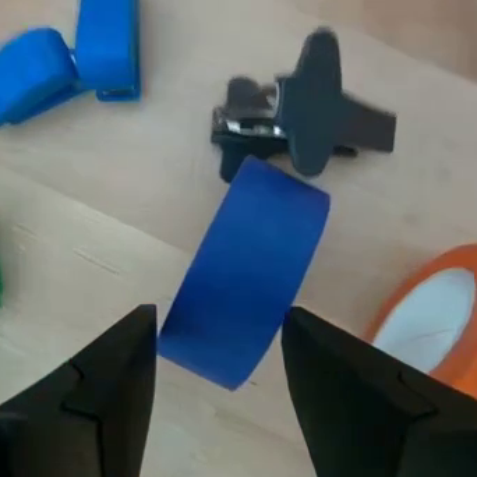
Operator: fingertips—the upright blue tape roll seen at (x=241, y=272) distance (cm)? Roughly is fine.
Robot: 2
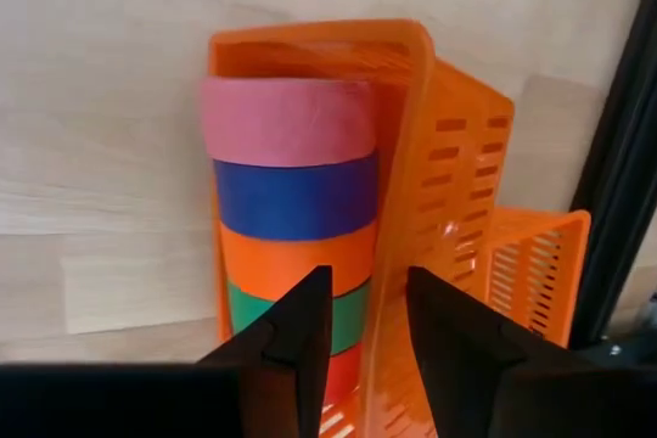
Operator: fingertips—the tape seen at (x=288, y=208) distance (cm)? Roughly is fine.
Robot: 3
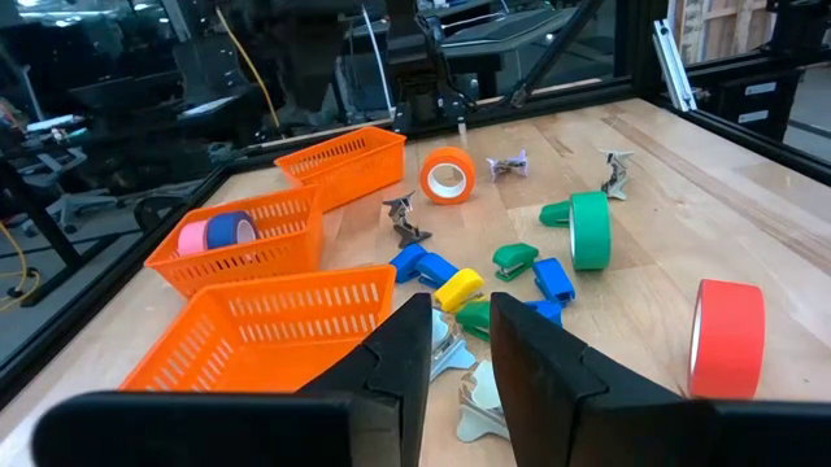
Operator: fingertips—the remover seen at (x=469, y=402) distance (cm)? Roughly is fine.
Robot: 15
